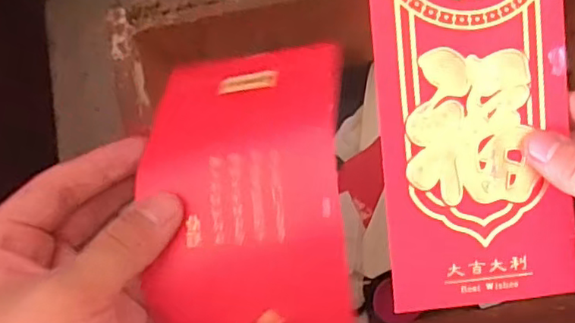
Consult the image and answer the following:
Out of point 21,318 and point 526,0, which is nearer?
point 21,318

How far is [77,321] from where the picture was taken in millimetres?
233

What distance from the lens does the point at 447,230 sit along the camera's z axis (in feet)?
0.858

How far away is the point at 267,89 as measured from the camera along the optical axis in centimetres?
29.4

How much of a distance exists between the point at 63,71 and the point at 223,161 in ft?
1.400

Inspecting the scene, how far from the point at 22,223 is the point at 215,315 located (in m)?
0.085

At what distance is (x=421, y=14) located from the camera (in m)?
0.266

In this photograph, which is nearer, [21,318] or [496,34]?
[21,318]

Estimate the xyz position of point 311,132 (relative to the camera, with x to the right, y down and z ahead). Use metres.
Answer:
(0.012, -0.012, 0.267)

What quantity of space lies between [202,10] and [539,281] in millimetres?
294

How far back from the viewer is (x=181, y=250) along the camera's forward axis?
10.72 inches

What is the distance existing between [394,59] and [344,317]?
0.122 metres

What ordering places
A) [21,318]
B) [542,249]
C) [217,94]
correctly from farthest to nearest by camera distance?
[217,94]
[542,249]
[21,318]

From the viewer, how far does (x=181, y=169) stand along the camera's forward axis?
281mm

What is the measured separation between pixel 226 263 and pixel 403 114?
4.00 inches

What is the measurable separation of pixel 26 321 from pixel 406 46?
179 mm

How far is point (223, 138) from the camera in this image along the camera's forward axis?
283 millimetres

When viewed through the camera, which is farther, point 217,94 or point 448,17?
point 217,94

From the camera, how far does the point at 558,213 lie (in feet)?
0.849

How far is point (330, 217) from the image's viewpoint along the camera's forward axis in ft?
0.855

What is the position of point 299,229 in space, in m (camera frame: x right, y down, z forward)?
(0.006, 0.030, 0.263)

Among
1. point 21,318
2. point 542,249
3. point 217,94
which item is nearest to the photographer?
point 21,318

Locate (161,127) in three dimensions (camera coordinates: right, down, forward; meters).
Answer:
(-0.055, -0.015, 0.301)
